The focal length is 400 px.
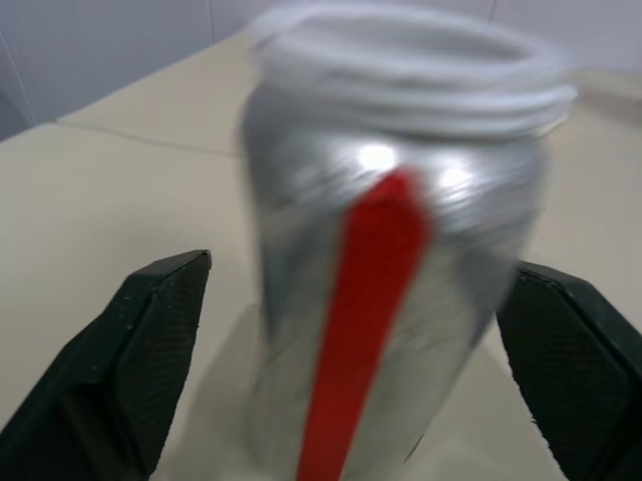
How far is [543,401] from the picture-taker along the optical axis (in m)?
0.07

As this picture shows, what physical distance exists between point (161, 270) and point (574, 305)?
7.7 cm

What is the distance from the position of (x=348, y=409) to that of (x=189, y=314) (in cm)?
3.9

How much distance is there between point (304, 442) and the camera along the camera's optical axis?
0.08 meters

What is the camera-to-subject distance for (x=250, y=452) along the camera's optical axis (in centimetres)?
9.5

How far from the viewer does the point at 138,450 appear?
2.52 inches

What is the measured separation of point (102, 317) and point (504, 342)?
3.06 inches

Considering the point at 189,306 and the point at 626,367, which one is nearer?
the point at 626,367

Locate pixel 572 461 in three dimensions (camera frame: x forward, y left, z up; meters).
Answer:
(0.067, -0.043, -0.038)

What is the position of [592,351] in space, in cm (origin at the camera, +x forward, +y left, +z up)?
(6.3, -4.4, -1.8)

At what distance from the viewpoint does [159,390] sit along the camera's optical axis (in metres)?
0.07

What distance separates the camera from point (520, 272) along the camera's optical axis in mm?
82

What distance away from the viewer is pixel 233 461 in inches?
3.69

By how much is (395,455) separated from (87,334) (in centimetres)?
6.7

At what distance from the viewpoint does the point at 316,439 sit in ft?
0.25

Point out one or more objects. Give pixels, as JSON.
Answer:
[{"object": "jar", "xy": [391, 302]}]
